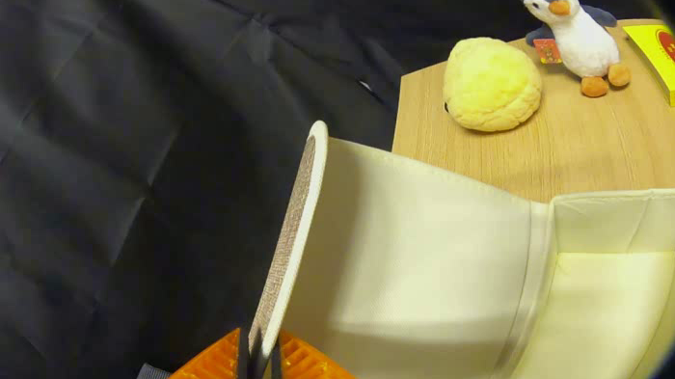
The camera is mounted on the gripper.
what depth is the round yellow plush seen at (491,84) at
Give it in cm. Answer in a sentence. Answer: In camera coordinates, the round yellow plush seen at (491,84) has a depth of 39.0 cm.
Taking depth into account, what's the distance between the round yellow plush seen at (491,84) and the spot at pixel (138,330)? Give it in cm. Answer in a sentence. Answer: Between the round yellow plush seen at (491,84) and the spot at pixel (138,330), the distance is 96.3 cm.
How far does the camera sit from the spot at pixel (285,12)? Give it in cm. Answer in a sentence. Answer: The depth at the spot at pixel (285,12) is 74.6 cm.
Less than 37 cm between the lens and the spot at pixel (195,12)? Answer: No.
